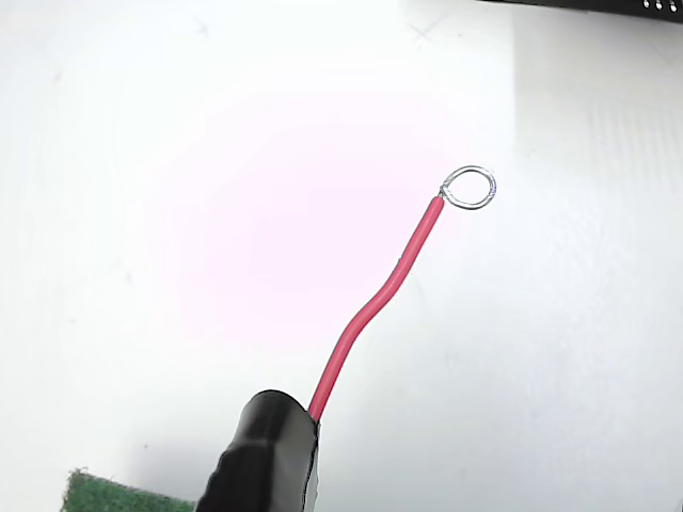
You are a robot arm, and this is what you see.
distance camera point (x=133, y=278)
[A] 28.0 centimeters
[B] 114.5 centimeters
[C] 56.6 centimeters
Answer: A
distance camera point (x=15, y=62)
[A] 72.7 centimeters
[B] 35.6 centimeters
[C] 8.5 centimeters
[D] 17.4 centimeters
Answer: B
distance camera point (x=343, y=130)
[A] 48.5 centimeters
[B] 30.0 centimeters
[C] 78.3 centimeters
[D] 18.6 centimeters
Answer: B
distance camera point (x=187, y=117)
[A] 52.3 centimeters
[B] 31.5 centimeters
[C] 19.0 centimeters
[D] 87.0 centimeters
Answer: B
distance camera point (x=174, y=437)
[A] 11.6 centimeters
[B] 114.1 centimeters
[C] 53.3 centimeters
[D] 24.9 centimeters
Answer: D
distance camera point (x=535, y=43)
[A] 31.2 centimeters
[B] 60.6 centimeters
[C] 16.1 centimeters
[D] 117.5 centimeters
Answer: A
